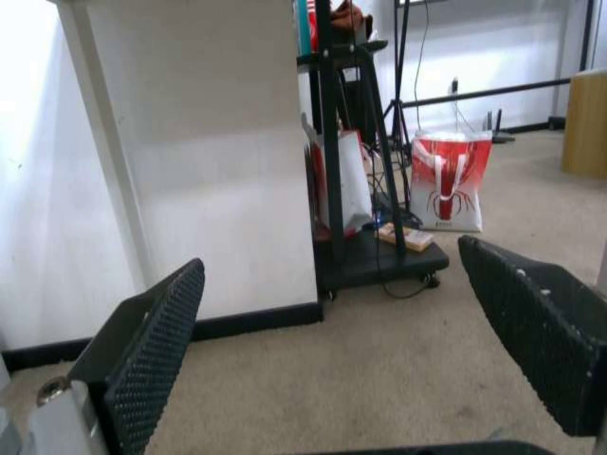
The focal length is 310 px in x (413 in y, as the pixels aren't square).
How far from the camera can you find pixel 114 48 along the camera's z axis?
2.301ft

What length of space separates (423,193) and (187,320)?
51.81 inches

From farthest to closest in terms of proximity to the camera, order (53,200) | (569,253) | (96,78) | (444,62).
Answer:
(444,62) > (569,253) > (53,200) > (96,78)

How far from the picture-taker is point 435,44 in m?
2.704

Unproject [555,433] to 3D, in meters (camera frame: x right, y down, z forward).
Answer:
(0.444, 0.265, 0.549)

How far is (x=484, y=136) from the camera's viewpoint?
1.195 m

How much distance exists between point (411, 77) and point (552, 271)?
3.020 metres

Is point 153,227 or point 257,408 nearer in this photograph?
point 257,408

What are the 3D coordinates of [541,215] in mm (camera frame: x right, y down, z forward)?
(1028, -63, 1341)

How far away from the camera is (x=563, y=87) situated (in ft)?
9.053

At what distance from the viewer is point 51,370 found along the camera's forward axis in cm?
88.2

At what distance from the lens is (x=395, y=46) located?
2.378m

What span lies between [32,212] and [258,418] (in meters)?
0.713

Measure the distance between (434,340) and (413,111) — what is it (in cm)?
236.8

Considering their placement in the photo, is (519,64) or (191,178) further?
(519,64)

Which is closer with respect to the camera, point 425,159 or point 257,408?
point 257,408

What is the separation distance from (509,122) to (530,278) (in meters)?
3.465

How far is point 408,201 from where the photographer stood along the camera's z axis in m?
1.386

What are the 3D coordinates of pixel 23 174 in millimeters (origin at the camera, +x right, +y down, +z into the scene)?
(-714, -114, 765)

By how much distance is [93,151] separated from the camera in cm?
76.0

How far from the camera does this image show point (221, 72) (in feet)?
2.394

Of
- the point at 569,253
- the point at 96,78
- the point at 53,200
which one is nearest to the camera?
the point at 96,78

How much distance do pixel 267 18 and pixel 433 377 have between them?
0.720m
